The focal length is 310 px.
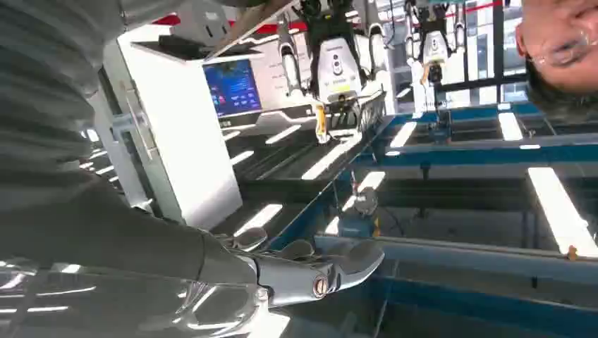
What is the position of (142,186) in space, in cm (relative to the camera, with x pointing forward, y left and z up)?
(349.4, 180.3, -17.9)

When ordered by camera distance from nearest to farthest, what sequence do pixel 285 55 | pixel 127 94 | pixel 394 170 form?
pixel 285 55 < pixel 127 94 < pixel 394 170

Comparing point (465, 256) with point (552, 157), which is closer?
point (465, 256)

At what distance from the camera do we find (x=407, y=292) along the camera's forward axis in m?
2.127

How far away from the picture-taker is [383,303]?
2229 mm

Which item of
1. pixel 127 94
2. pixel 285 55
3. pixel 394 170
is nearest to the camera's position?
pixel 285 55

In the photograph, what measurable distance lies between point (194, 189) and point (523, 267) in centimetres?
308.6

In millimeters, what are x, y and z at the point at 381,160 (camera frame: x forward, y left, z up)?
(4067, -1095, 150)

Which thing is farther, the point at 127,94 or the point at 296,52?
the point at 127,94

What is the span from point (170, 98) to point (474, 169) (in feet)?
11.823

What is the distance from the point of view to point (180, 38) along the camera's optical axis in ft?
4.146

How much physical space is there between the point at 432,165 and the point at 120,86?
3.672 meters

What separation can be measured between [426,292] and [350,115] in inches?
51.59

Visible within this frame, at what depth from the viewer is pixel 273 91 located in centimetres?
667.0

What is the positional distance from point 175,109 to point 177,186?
831mm

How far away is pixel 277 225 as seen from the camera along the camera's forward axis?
3.215 m

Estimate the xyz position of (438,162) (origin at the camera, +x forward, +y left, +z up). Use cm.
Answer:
(382.4, -174.3, 11.5)

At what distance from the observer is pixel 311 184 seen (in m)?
3.895

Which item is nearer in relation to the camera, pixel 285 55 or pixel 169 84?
pixel 285 55

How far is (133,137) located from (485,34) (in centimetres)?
570.1

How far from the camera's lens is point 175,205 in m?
3.337

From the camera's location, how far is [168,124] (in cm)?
320.6

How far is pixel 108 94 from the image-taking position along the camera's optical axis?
10.573 feet
